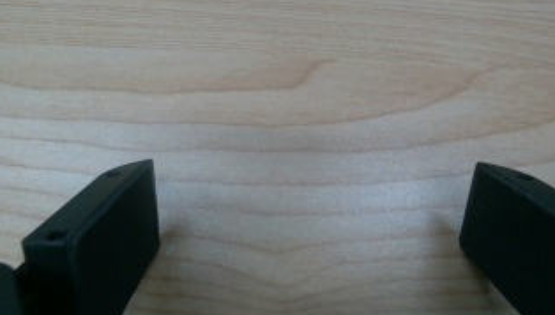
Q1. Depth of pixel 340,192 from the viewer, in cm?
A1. ~13.2 cm

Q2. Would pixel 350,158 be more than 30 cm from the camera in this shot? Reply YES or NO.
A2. NO

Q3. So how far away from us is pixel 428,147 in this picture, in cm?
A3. ~14.0 cm

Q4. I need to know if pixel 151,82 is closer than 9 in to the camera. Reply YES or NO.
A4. YES

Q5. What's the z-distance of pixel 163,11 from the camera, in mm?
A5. ~168 mm

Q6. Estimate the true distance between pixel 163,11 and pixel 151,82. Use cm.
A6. ~3.8 cm

